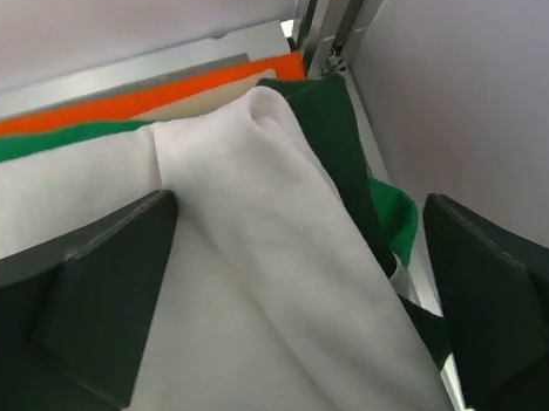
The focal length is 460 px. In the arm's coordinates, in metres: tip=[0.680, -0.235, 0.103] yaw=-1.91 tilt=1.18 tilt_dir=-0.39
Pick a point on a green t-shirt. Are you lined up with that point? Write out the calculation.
Green t-shirt: pixel (33, 149)
Where the gripper would land if lowered straight down: (295, 205)
Offset right in the image ≈ -0.088 m
Offset up in the image ≈ 0.019 m
Image right, in the arm's axes = (cos(yaw), sin(yaw)) = (cos(-1.91), sin(-1.91)) = (-0.333, -0.943)
Image up, in the arm's axes = (-sin(yaw), cos(yaw)) = (0.943, -0.333)
Move = offset right * image right + offset up * image up = -0.088 * (-0.333, -0.943) + 0.019 * (0.943, -0.333) = (0.047, 0.077) m
New position = tip + move = (0.680, -0.235) + (0.047, 0.077) = (0.727, -0.158) m
Length of the move = sqrt(0.047^2 + 0.077^2) = 0.090 m
Lined up (within 0.02 m)? 0.090 >= 0.02, so no
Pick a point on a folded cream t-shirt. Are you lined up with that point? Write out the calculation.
Folded cream t-shirt: pixel (244, 257)
Where the gripper would land if lowered straight down: (295, 205)
Offset right in the image ≈ -0.015 m
Offset up in the image ≈ -0.017 m
Image right, in the arm's axes = (cos(yaw), sin(yaw)) = (cos(-1.91), sin(-1.91)) = (-0.333, -0.943)
Image up, in the arm's axes = (-sin(yaw), cos(yaw)) = (0.943, -0.333)
Move = offset right * image right + offset up * image up = -0.015 * (-0.333, -0.943) + (-0.017) * (0.943, -0.333) = (-0.011, 0.020) m
New position = tip + move = (0.680, -0.235) + (-0.011, 0.020) = (0.669, -0.215) m
Length of the move = sqrt((-0.011)^2 + 0.020^2) = 0.023 m
Lined up (within 0.02 m)? 0.023 >= 0.02, so no
